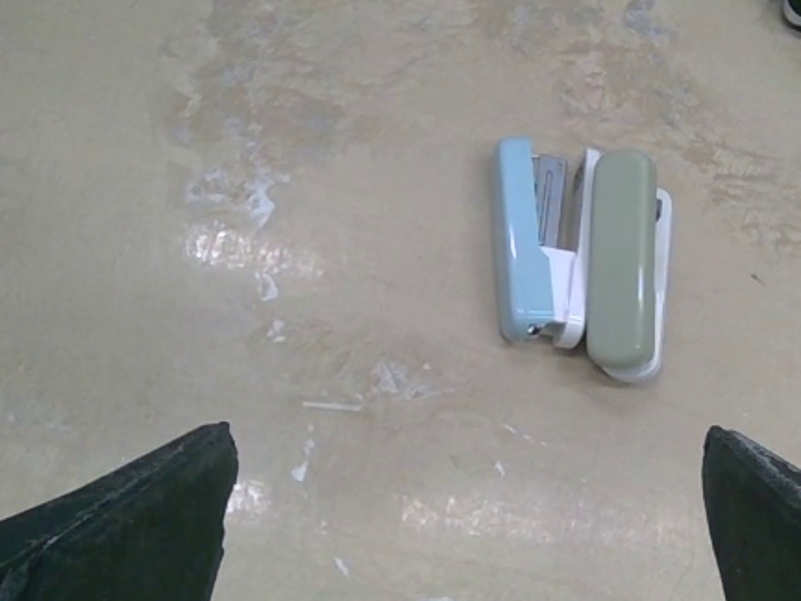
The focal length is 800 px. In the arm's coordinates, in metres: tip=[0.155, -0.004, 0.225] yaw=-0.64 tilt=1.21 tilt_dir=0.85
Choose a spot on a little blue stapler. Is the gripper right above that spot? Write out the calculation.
Little blue stapler: at (583, 287)
Spot straight below the gripper: (386, 541)
Offset right in the image ≈ 0.084 m
Offset up in the image ≈ 0.115 m
Image right, in the arm's axes = (cos(yaw), sin(yaw)) = (cos(-0.64), sin(-0.64)) = (0.802, -0.597)
Image up, in the arm's axes = (-sin(yaw), cos(yaw)) = (0.597, 0.802)
Move = offset right * image right + offset up * image up = 0.084 * (0.802, -0.597) + 0.115 * (0.597, 0.802) = (0.136, 0.042) m
Goal = tip + move = (0.155, -0.004) + (0.136, 0.042) = (0.291, 0.038) m
Length of the move = sqrt(0.136^2 + 0.042^2) = 0.142 m
Lined up (within 0.02 m)? 0.142 >= 0.02, so no
